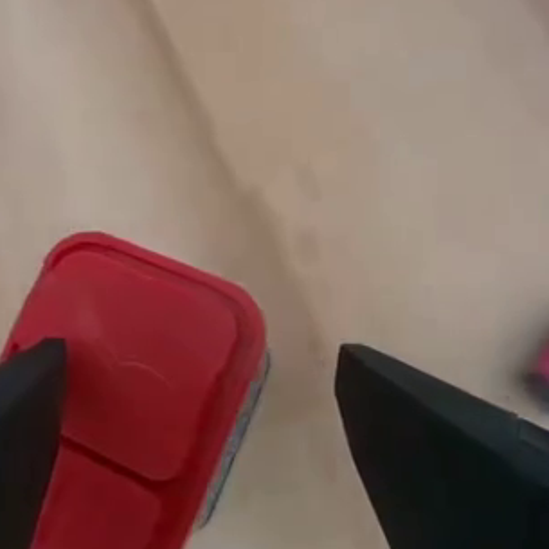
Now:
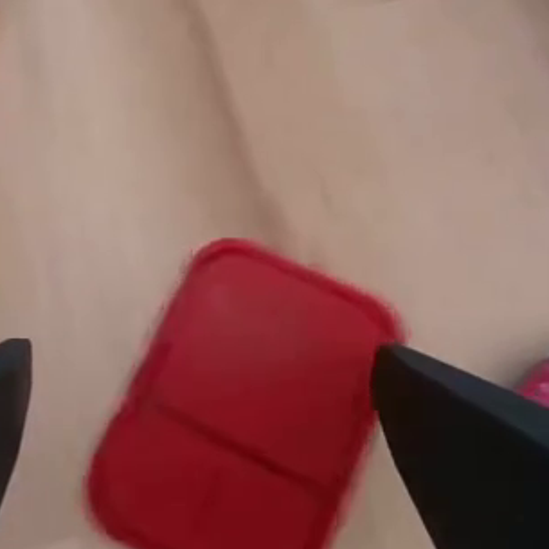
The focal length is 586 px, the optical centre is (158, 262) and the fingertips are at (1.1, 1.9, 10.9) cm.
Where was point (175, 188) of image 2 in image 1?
[150, 195]
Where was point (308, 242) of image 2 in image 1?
[296, 228]
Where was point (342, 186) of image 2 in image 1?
[325, 164]
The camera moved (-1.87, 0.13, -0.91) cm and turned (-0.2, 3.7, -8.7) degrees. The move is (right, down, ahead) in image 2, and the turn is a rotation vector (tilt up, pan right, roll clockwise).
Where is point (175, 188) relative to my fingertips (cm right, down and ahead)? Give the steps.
Same point in image 1: (150, 195)
Lens distortion: small
Corrected for the turn = (150, 195) rotated by (0.2, -3.7, 8.7) degrees = (123, 189)
Shift in x = 123 − 175 = -52 px
Pixels from centre = 123 − 158 = -35 px
Depth = (focal length × move right − pixels from centre × move ahead) / shift = (586 × (-1.87) − (-35) × (-0.91)) / (-52) = (-1095.82 − 31.85) / (-52) = -1127.67 / (-52) = 21.7 cm
Right of the camera = (x − centre x) × depth / focal length = (175 − 158) × 21.7 / 586 = 0.6 cm
Down from the camera = (y − centre y) × depth / focal length = (188 − 262) × 21.7 / 586 = -2.7 cm
Offset = (right, down, depth) − fingertips = (0.6, -2.7, 21.7) − (1.1, 1.9, 10.9) = (-0.5, -4.6, 10.8) cm
Between the fingers? no
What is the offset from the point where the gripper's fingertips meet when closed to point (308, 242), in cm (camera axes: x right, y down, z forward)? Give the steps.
Same point in image 1: (296, 228)
Lens distortion: small
Corrected for the turn = (296, 228) rotated by (0.2, -3.7, 8.7) degrees = (260, 245)
Shift in x = 260 − 308 = -48 px
Pixels from centre = 260 − 158 = 102 px
Depth = (focal length × move right − pixels from centre × move ahead) / shift = (586 × (-1.87) − 102 × (-0.91)) / (-48) = (-1095.82 − (-92.82)) / (-48) = -1003 / (-48) = 20.9 cm
Right of the camera = (x − centre x) × depth / focal length = (308 − 158) × 20.9 / 586 = 5.3 cm
Down from the camera = (y − centre y) × depth / focal length = (242 − 262) × 20.9 / 586 = -0.7 cm
Offset = (right, down, depth) − fingertips = (5.3, -0.7, 20.9) − (1.1, 1.9, 10.9) = (4.2, -2.6, 10.0) cm
Between the fingers? no
